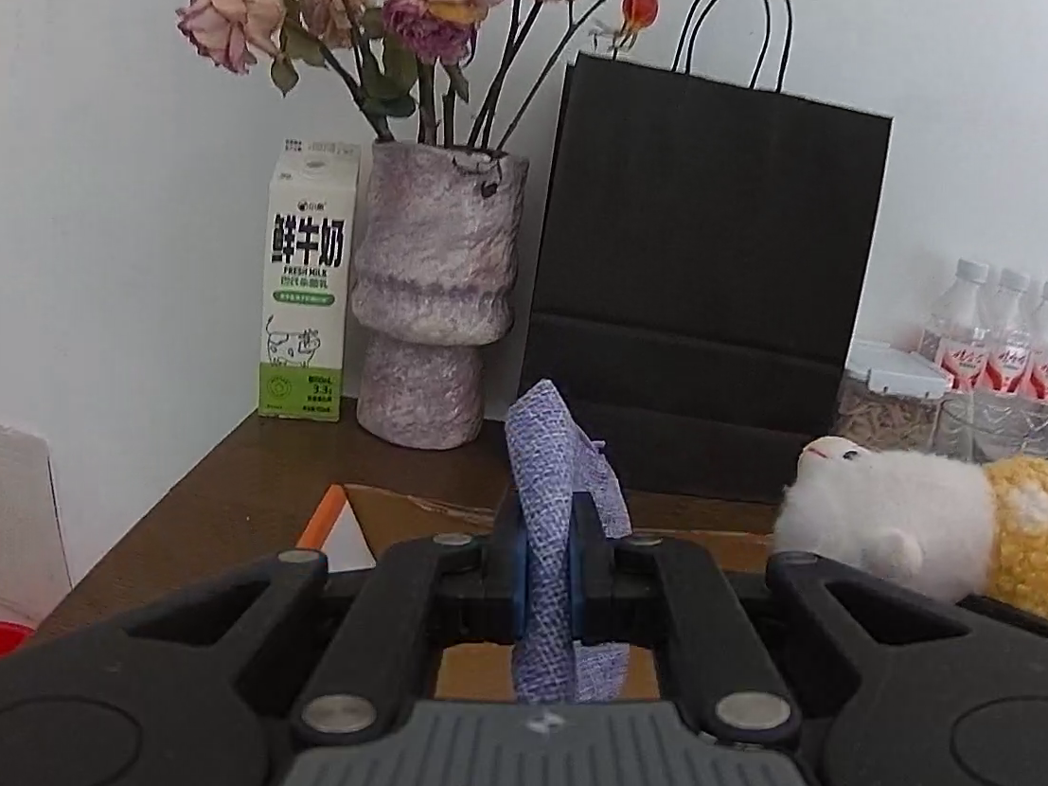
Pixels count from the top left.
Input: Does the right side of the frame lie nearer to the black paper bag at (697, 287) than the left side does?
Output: yes
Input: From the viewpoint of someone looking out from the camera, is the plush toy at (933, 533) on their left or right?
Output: right
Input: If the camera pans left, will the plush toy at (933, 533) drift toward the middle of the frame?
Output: no
